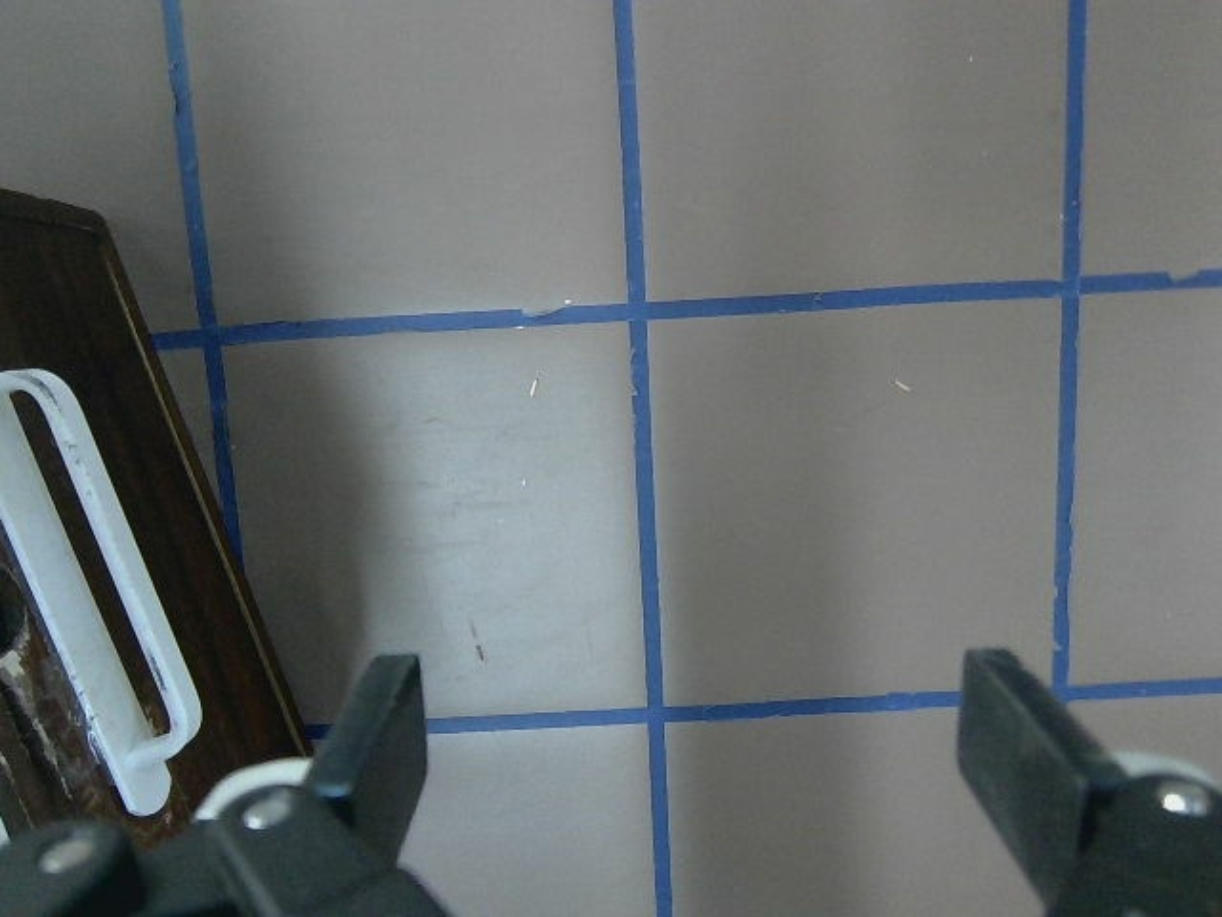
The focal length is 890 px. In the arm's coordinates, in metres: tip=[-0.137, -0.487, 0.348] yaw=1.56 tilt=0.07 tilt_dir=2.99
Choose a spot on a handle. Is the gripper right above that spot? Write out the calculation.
Handle: at (134, 753)
Going straight down, the gripper lands at: (654, 442)
Gap right in the image ≈ -0.212 m
Gap up in the image ≈ -0.104 m
Image right, in the arm's axes = (cos(yaw), sin(yaw)) = (cos(1.56), sin(1.56)) = (0.011, 1.000)
Image up, in the arm's axes = (-sin(yaw), cos(yaw)) = (-1.000, 0.011)
Move = gap right × image right + gap up × image up = -0.212 × (0.011, 1.000) + (-0.104) × (-1.000, 0.011) = (0.102, -0.213) m
Goal = tip + move = (-0.137, -0.487) + (0.102, -0.213) = (-0.035, -0.700) m
Length of the move = √(0.102² + (-0.213)²) = 0.236 m
Lined up (within 0.02 m)? 0.236 ≥ 0.02, so no
